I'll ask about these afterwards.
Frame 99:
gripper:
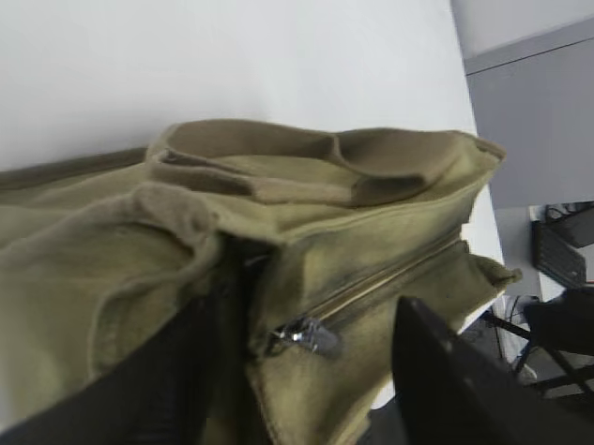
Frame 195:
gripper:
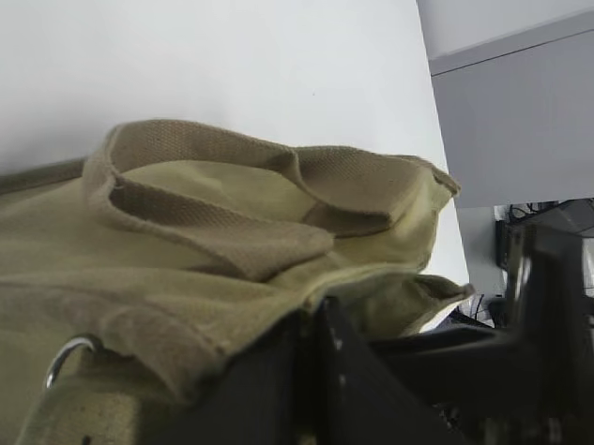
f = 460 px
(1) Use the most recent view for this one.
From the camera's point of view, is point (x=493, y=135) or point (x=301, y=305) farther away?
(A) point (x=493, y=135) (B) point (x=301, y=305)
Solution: A
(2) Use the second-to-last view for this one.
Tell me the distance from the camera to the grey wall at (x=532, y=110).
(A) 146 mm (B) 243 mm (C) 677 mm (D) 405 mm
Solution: C
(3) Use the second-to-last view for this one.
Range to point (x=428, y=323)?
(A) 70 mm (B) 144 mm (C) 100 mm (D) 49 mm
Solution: C
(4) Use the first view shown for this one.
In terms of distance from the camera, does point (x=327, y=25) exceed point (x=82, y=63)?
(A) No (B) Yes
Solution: B
